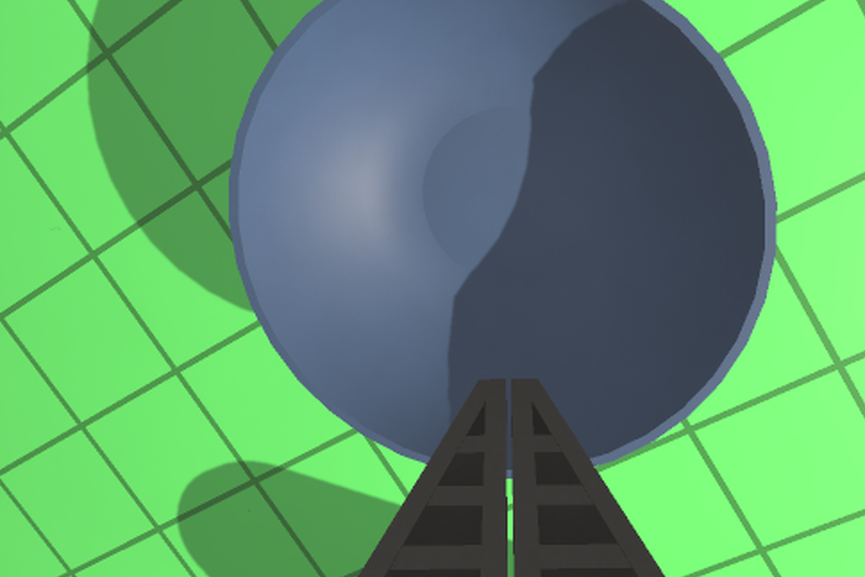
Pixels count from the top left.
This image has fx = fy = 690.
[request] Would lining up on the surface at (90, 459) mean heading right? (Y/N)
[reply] N.
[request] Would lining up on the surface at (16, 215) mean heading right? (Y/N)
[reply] N.
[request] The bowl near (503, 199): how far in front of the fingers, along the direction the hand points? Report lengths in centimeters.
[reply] 15.3
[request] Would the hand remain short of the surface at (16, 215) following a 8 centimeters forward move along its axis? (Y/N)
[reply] Y.
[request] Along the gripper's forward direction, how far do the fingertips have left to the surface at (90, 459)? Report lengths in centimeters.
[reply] 15.2
